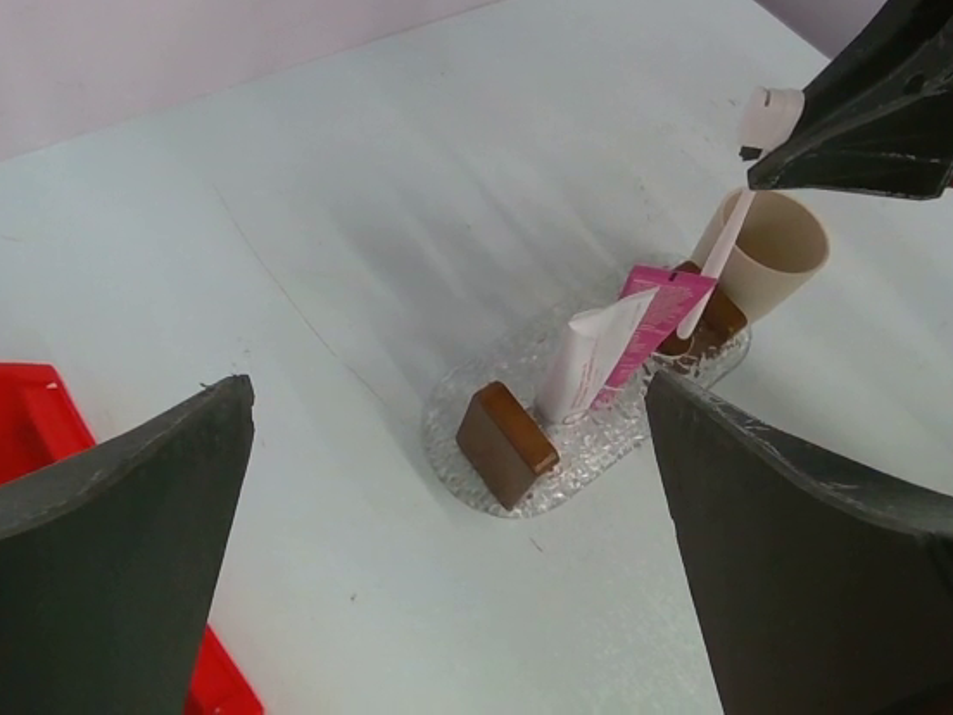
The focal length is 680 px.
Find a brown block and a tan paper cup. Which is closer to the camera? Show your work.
Brown block: at (501, 439), depth: about 38.2 cm
Tan paper cup: at (782, 247), depth: about 48.0 cm
Comparison: 38.2 < 48.0
Closer to the camera: brown block
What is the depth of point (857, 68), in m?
0.29
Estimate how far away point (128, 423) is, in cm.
42.7
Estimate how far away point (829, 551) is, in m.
0.08
